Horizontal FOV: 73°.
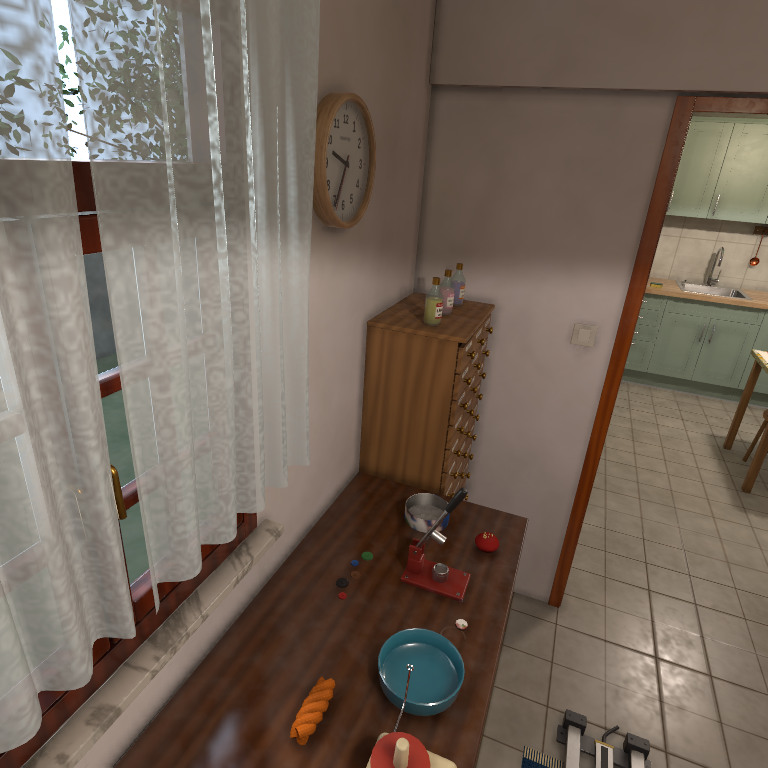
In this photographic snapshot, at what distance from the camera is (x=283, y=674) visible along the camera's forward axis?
1.12 metres

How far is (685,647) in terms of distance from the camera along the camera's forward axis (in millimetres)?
2179

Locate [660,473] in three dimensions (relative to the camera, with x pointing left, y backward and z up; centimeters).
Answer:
(-182.7, -344.7, -59.1)

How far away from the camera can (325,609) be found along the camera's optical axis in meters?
1.29

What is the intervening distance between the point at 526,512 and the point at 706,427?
8.967 feet

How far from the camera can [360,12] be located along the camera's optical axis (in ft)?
4.04

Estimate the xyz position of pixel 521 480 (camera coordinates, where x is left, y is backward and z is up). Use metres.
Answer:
(-0.577, -2.188, -0.405)

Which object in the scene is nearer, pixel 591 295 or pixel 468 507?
pixel 468 507

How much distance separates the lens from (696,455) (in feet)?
12.16

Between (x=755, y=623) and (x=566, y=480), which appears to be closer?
(x=566, y=480)

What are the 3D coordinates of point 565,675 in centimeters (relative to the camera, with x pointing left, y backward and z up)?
(-70.3, -202.0, -112.9)

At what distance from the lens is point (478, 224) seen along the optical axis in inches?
74.43

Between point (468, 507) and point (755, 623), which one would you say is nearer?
point (468, 507)

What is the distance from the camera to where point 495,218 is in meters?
1.86

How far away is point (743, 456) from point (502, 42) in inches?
135.33

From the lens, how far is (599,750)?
68.52 inches

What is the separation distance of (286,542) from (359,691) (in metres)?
0.46

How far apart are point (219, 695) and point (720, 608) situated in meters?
2.33

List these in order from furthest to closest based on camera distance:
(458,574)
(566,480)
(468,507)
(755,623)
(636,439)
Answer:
1. (636,439)
2. (755,623)
3. (566,480)
4. (468,507)
5. (458,574)

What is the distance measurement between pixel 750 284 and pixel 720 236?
52.1cm

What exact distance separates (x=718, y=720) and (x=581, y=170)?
2011 mm

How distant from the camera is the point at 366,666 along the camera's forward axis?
45.26 inches

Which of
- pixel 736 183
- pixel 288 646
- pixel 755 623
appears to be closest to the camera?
pixel 288 646
